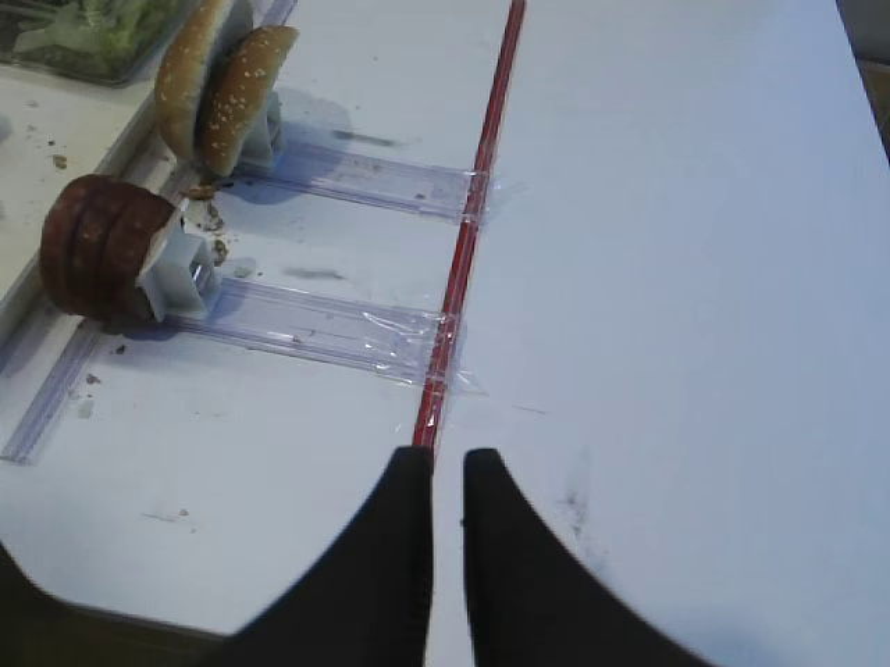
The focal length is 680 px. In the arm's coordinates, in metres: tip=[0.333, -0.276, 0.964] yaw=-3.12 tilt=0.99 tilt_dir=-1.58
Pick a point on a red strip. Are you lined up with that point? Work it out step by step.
Red strip: pixel (459, 278)
Where the gripper would land if it went straight down: (420, 657)
Error right in the picture ≈ 0.016 m
Error up in the picture ≈ 0.183 m
Picture right, in the arm's axes = (cos(yaw), sin(yaw)) = (cos(-3.12), sin(-3.12)) = (-1.000, -0.022)
Picture up, in the arm's axes = (-sin(yaw), cos(yaw)) = (0.022, -1.000)
Move = error right * picture right + error up * picture up = 0.016 * (-1.000, -0.022) + 0.183 * (0.022, -1.000) = (-0.012, -0.183) m
Goal = tip + move = (0.333, -0.276) + (-0.012, -0.183) = (0.321, -0.459) m
Distance to move = sqrt((-0.012)^2 + (-0.183)^2) = 0.183 m
Lined up (within 0.02 m)? 0.183 >= 0.02, so no
